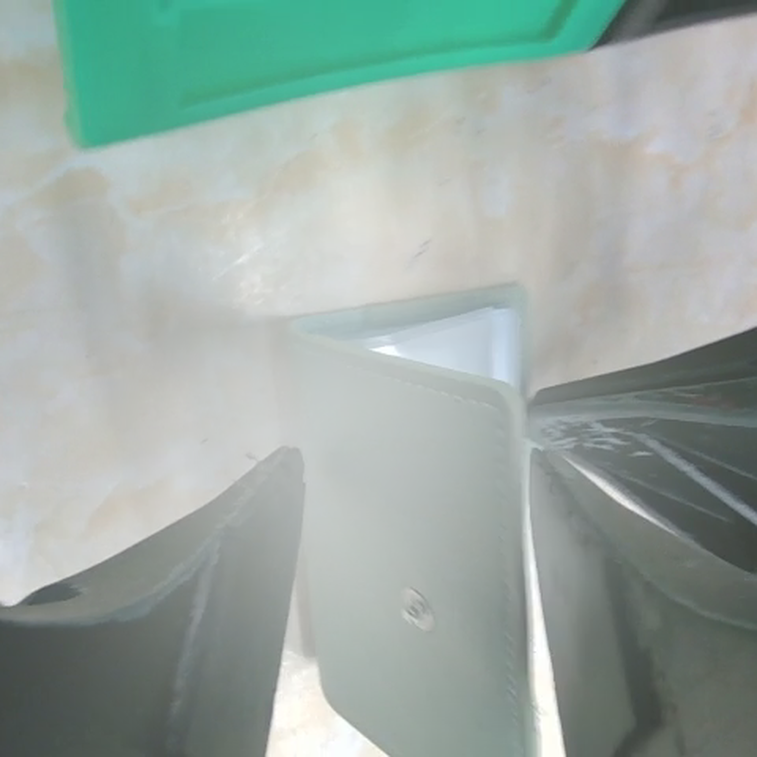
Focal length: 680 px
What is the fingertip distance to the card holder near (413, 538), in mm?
About 15 mm.
